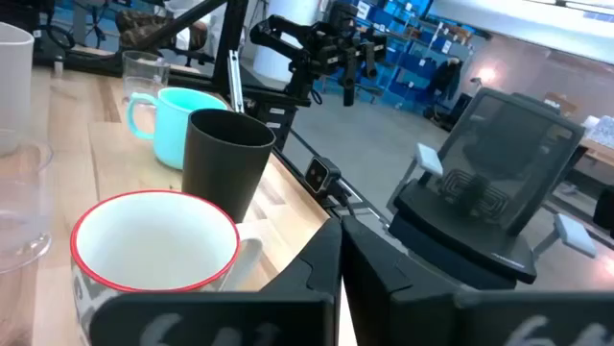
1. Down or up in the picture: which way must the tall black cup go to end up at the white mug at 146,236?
down
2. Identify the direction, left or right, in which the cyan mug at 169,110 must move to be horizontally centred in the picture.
right
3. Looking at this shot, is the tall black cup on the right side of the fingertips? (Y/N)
N
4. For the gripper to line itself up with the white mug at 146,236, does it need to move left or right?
left
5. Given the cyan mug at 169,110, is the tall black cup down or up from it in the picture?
down
